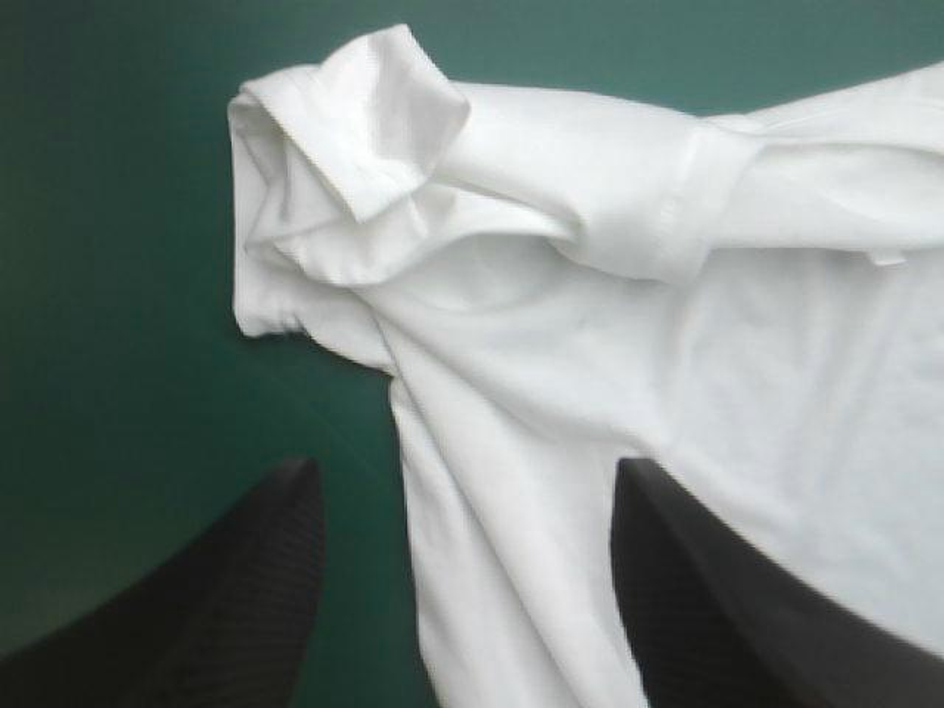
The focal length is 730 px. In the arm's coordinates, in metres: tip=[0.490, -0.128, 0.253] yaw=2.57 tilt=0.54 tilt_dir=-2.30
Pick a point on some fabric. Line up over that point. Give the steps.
Fabric: at (584, 280)
Spot straight below the gripper: (432, 472)
Error right in the picture: about 0.064 m
Error up in the picture: about 0.074 m
Picture right, in the arm's axes = (cos(yaw), sin(yaw)) = (cos(2.57), sin(2.57)) = (-0.841, 0.541)
Picture up, in the arm's axes = (-sin(yaw), cos(yaw)) = (-0.541, -0.841)
Move = error right * picture right + error up * picture up = 0.064 * (-0.841, 0.541) + 0.074 * (-0.541, -0.841) = (-0.094, -0.028) m
New position = tip + move = (0.490, -0.128) + (-0.094, -0.028) = (0.396, -0.156) m
Distance to move = sqrt((-0.094)^2 + (-0.028)^2) = 0.098 m
Lined up already (within 0.02 m)? 0.098 >= 0.02, so no
